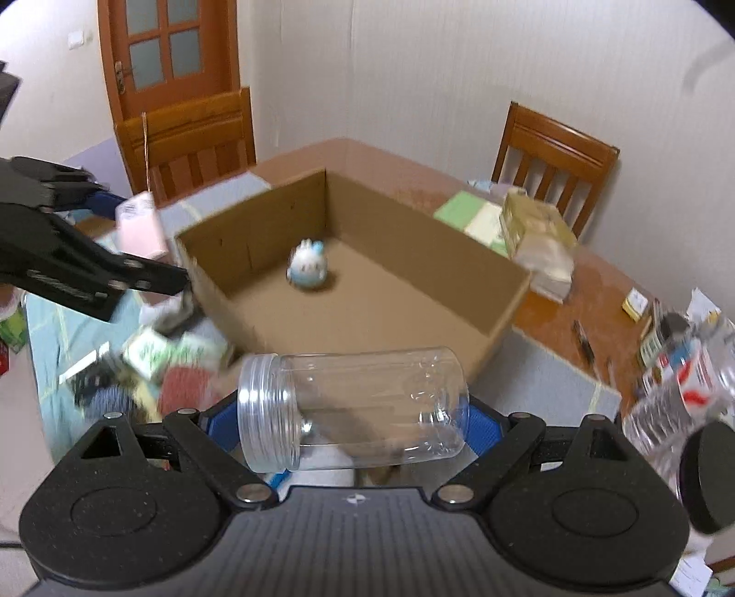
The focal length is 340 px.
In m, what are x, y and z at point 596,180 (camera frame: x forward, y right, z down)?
(0.788, 0.733, -0.407)

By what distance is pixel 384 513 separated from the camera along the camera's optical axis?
52mm

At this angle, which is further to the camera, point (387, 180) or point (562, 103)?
point (562, 103)

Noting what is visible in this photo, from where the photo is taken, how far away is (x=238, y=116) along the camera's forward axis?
785 mm

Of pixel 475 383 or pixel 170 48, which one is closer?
pixel 475 383

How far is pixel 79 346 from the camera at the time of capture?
1.071 ft

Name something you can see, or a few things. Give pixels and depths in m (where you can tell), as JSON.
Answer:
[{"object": "toy", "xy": [309, 265], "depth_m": 0.380}, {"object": "cardboard box", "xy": [500, 321]}, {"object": "pink box", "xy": [139, 227], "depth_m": 0.181}, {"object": "clear empty plastic jar", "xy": [354, 404]}]

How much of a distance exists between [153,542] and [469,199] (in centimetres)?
61.7

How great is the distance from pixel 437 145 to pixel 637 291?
3.216 feet

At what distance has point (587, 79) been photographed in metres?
0.66

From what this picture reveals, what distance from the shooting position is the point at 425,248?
36.9 cm

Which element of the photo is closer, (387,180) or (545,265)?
(545,265)

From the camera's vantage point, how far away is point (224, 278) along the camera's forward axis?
0.38 metres

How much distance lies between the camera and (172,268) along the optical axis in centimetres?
16.6

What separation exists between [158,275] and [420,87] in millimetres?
1307

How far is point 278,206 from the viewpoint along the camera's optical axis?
389 mm

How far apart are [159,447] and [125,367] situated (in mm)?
293

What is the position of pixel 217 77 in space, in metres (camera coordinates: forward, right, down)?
(1.580, -0.840, -1.441)
